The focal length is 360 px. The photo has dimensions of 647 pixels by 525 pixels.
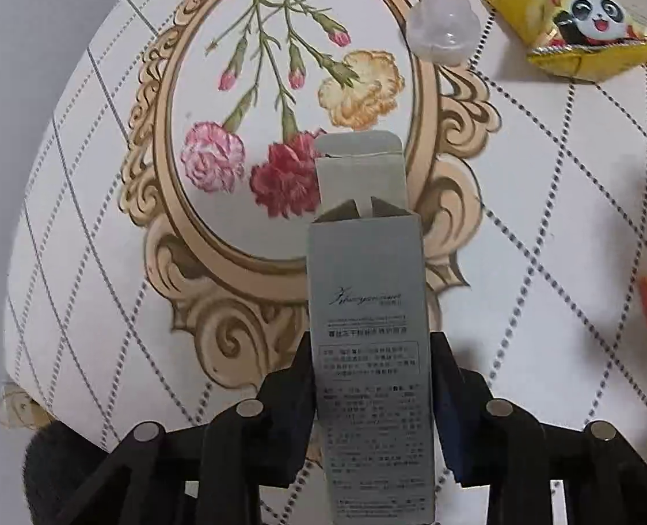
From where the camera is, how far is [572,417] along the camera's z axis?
0.383ft

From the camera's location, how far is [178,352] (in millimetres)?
159

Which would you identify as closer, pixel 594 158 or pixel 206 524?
pixel 206 524

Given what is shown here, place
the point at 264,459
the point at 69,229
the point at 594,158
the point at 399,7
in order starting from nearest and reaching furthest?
the point at 264,459
the point at 594,158
the point at 399,7
the point at 69,229

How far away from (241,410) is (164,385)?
0.10 m

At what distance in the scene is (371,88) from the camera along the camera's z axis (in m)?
0.16

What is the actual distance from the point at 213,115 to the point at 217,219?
0.199ft

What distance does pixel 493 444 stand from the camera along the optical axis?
0.06 metres

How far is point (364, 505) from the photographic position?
0.09 meters

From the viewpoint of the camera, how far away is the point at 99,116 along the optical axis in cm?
19.9

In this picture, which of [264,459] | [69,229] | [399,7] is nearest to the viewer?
[264,459]

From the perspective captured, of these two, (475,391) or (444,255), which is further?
(444,255)

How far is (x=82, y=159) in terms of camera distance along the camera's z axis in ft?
0.64

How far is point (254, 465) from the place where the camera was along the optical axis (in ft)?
0.21

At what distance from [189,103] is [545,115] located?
7.65 inches

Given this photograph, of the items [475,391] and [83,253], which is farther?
[83,253]

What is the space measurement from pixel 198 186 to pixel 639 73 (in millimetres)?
272

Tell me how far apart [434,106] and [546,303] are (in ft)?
0.35

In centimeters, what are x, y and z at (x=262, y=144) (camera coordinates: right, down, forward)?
(-3.1, -5.7, 16.6)

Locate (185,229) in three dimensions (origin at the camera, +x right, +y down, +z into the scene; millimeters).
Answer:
(-69, -16, 167)

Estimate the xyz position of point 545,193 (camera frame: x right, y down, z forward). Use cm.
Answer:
(9.9, -3.1, 13.5)

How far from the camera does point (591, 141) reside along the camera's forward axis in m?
0.13
